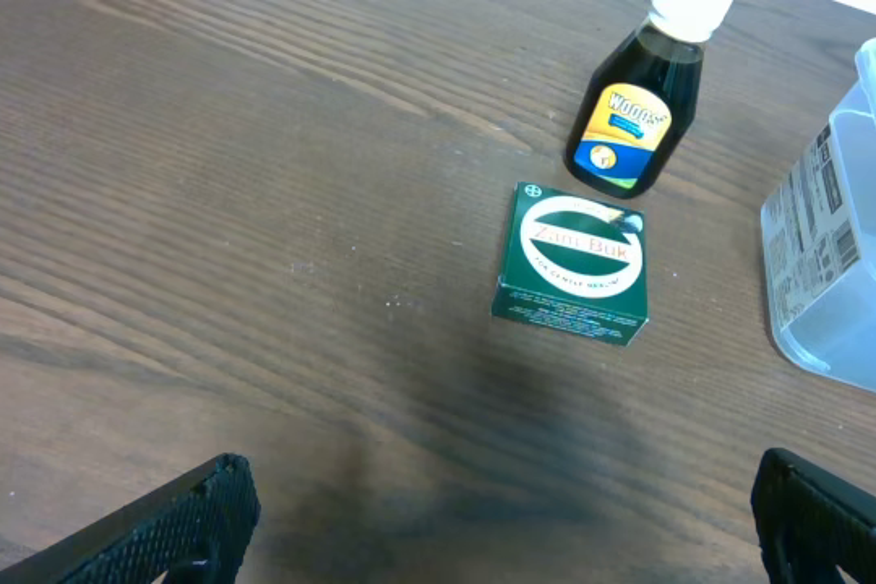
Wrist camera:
Vertical direction in the photo, the dark white-capped bottle to the small green square box located at x=573, y=266: down.
In order to be centred horizontally, the dark white-capped bottle would have to be shifted to the left.
To bring the small green square box located at x=573, y=266 to the horizontal middle of the image, push it to the left.
